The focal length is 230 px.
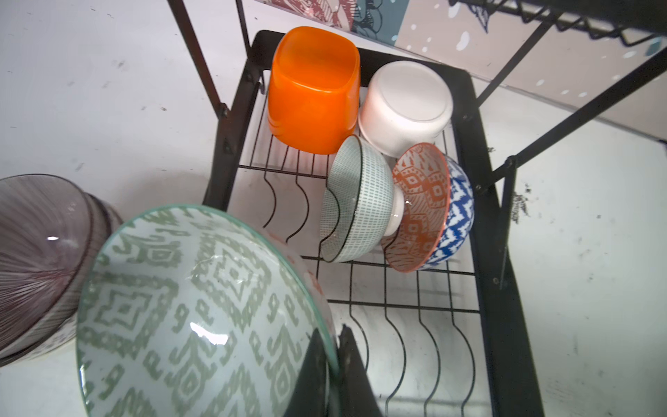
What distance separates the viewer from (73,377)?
201 mm

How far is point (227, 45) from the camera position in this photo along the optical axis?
367mm

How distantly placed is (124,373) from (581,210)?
51.9cm

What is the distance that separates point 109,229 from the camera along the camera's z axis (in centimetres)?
16.8

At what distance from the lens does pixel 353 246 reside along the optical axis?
0.183 meters

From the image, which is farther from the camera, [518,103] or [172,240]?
[518,103]

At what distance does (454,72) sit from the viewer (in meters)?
0.310

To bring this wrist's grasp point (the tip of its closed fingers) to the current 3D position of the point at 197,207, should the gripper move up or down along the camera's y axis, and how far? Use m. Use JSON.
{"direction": "up", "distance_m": 0.050}

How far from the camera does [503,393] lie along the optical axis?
207 mm

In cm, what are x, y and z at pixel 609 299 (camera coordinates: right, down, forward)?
(34.9, 11.1, 29.4)

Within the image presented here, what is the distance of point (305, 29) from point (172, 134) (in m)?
0.202

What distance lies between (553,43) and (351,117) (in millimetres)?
394

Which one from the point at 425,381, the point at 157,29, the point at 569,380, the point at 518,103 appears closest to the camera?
the point at 425,381

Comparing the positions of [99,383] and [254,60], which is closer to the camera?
[99,383]

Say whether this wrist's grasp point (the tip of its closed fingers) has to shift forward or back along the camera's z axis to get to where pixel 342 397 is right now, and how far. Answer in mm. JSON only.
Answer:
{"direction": "back", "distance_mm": 33}

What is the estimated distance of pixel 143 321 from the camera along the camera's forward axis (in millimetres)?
119

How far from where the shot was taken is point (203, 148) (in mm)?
296

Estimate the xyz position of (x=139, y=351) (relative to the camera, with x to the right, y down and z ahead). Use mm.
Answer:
(-96, 68, 117)

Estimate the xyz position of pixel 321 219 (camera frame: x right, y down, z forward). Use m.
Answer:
(-0.013, 0.016, 0.271)

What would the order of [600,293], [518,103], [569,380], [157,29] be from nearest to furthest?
[569,380] → [600,293] → [157,29] → [518,103]

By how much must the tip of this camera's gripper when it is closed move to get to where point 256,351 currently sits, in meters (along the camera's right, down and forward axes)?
(-0.041, 0.025, 0.036)

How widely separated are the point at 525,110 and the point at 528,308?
1.028 feet

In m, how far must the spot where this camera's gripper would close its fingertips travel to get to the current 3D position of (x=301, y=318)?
0.030

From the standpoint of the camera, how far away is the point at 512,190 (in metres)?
0.214

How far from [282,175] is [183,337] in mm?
196

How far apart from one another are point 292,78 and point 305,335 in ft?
0.666

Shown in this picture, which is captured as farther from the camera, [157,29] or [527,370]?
[157,29]
